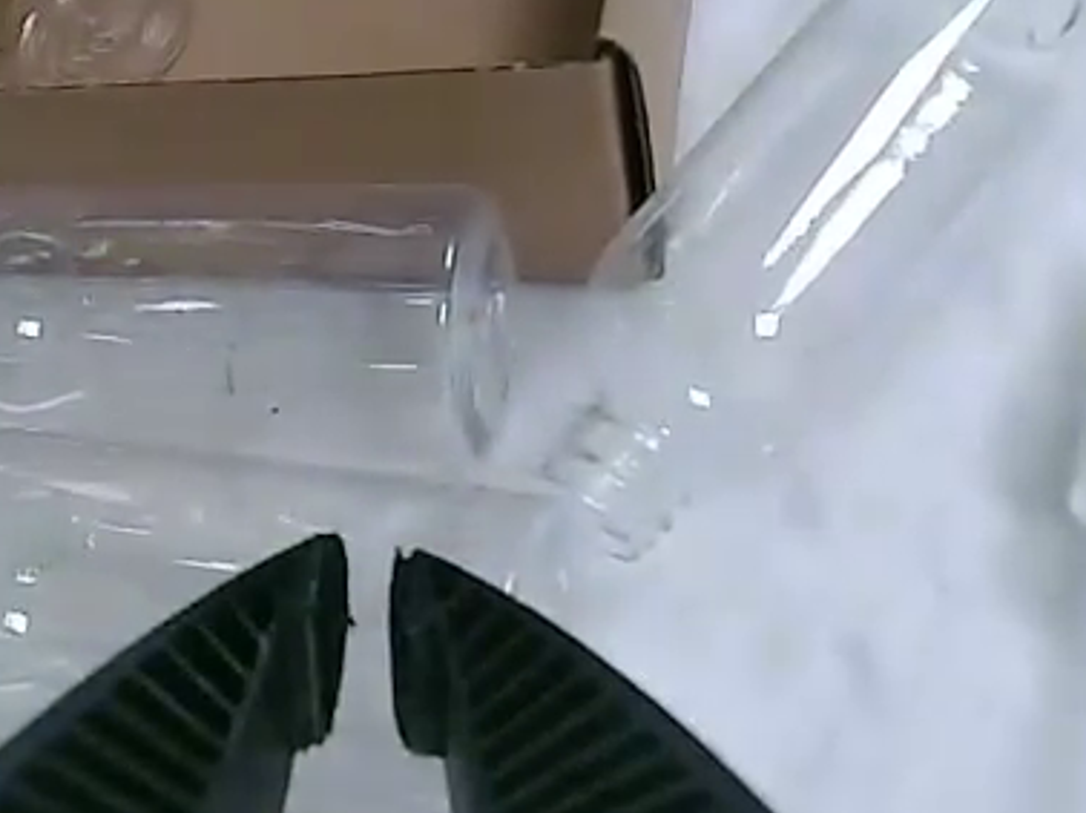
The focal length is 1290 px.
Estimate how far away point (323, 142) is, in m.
0.210
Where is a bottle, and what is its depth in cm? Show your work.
Position in the image: (326, 311)
Edges: (169, 193), (169, 440)
Size in pixels = 440 - 193 = 247 px
True size: about 4.4 cm
Distance from the camera = focal length * true size / size in pixels = 1290 * 4.4 / 247 = 23.0 cm
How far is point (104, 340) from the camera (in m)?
0.231
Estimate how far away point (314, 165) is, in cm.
21.6
